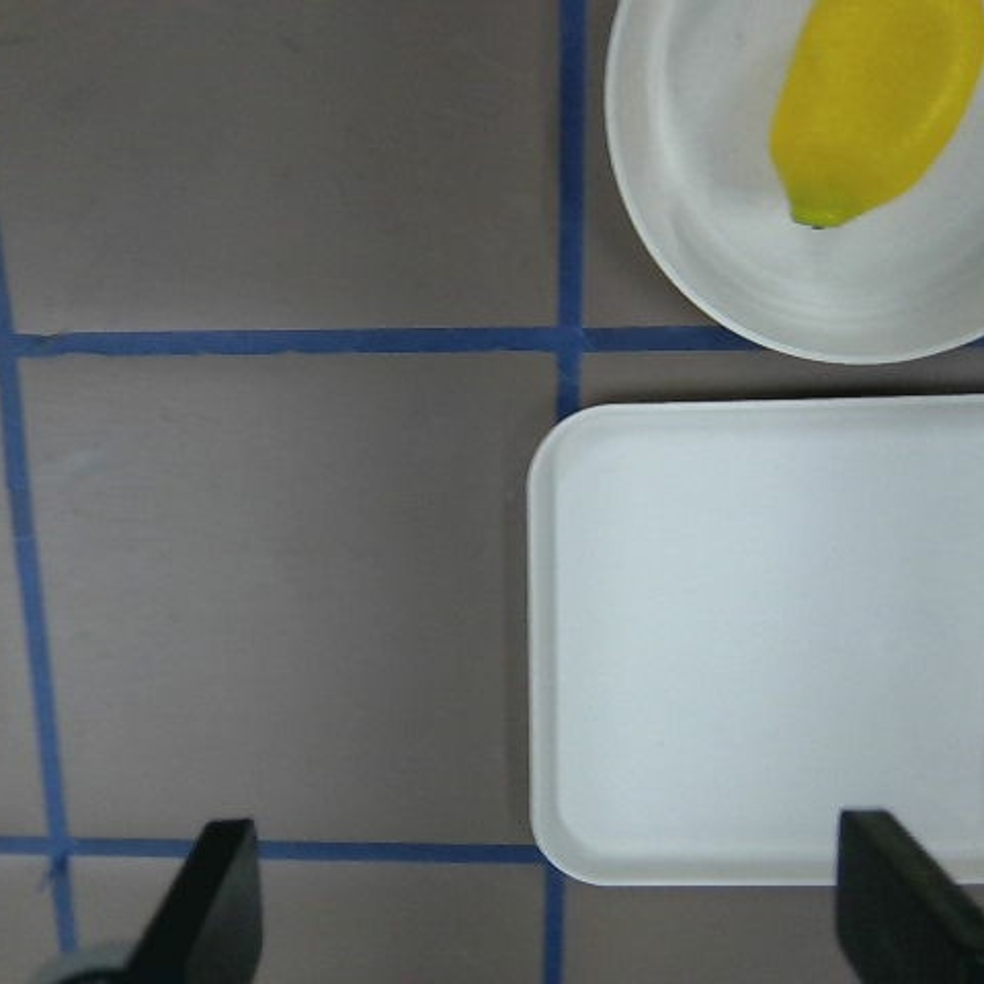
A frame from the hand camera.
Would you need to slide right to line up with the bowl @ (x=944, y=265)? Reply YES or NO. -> YES.
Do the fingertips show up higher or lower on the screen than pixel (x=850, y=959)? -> Higher.
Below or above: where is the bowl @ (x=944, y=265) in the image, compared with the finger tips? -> Above.
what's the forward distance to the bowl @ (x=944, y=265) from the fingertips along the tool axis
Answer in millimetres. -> 229 millimetres.
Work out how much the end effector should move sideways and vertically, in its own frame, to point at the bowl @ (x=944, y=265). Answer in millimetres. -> Right: 173 millimetres, up: 122 millimetres.
